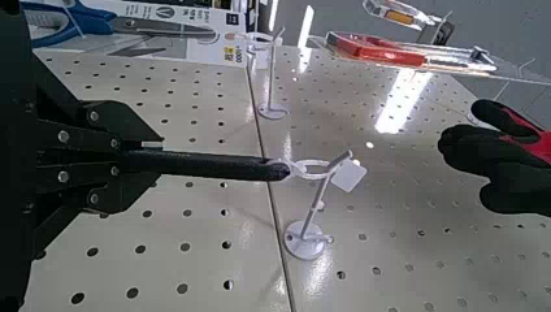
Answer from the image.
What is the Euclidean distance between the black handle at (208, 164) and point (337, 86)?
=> 34.4 centimetres
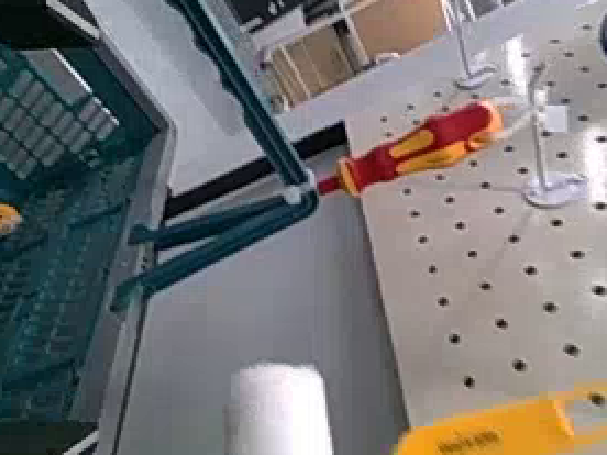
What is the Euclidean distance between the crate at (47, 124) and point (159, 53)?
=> 262.3 centimetres
